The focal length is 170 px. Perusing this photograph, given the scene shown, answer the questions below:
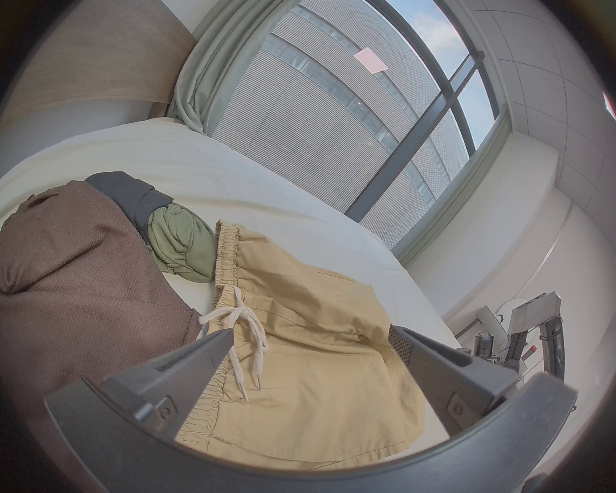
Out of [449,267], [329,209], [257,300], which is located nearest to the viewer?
[257,300]

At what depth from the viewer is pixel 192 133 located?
63.9 cm

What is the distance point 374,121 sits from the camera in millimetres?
1043

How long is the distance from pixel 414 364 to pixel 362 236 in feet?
3.653

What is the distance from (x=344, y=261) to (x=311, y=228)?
16.6 cm

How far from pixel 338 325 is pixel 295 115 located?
3.936 feet

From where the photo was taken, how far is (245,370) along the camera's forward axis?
142mm

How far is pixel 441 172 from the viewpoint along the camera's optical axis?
136.5cm

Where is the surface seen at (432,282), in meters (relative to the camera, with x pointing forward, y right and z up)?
(1.643, 1.453, -0.418)

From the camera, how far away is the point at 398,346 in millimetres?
80

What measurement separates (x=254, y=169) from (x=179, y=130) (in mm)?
428

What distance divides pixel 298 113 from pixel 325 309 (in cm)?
118.6

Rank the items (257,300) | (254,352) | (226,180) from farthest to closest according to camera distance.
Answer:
1. (226,180)
2. (257,300)
3. (254,352)

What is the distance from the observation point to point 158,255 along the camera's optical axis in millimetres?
164

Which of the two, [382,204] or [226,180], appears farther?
[382,204]

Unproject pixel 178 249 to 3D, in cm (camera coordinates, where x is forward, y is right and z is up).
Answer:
(18.0, -16.6, -0.3)

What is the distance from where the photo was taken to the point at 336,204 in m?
1.440

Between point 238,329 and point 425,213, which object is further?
point 425,213

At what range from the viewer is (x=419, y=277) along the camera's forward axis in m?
1.774

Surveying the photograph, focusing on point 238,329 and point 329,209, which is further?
point 329,209

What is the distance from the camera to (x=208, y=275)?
201mm

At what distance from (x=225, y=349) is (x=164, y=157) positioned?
0.527m

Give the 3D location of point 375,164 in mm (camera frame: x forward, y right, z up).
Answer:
(1293, 591, 711)
